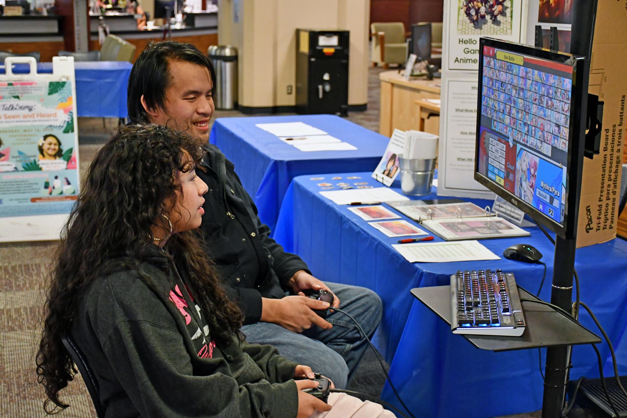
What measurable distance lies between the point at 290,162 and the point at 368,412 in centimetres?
173

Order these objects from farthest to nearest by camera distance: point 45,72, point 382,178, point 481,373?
point 45,72 > point 382,178 > point 481,373

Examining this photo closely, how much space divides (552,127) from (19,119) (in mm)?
3274

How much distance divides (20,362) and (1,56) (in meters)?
5.28

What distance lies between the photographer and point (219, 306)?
145cm

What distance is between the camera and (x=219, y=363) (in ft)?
4.50

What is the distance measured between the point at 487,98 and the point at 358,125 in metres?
2.25

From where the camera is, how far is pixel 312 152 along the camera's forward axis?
327cm

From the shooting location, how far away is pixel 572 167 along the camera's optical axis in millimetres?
1407

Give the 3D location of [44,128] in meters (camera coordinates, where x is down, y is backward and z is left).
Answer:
(-0.47, -3.93, 1.56)

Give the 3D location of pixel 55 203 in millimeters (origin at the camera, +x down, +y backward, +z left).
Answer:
(-35, -4062, 1550)

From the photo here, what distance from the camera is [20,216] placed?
13.3 feet

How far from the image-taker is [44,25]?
9430 mm

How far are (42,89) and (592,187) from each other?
3.09 meters

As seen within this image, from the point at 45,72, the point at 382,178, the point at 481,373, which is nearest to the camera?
the point at 481,373

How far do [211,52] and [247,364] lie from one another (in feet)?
26.4

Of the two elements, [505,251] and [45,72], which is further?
[45,72]

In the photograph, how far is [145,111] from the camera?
196cm

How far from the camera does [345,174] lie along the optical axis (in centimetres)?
298

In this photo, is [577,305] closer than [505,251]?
Yes

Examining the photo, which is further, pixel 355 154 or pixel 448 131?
pixel 355 154

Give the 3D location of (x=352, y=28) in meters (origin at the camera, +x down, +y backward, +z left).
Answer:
(-2.32, -8.70, -0.50)

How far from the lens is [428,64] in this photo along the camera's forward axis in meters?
6.71
